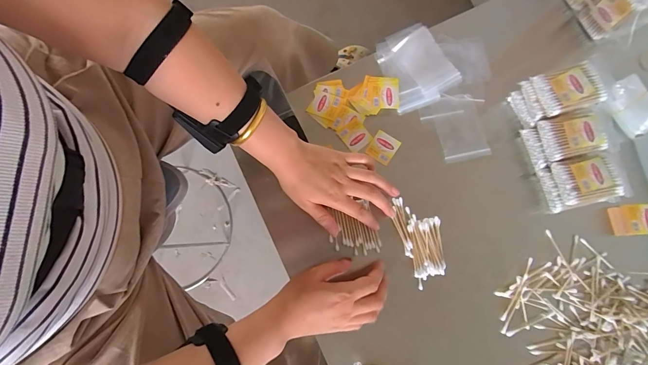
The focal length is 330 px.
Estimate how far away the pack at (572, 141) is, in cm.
44.1
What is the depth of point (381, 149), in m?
0.492
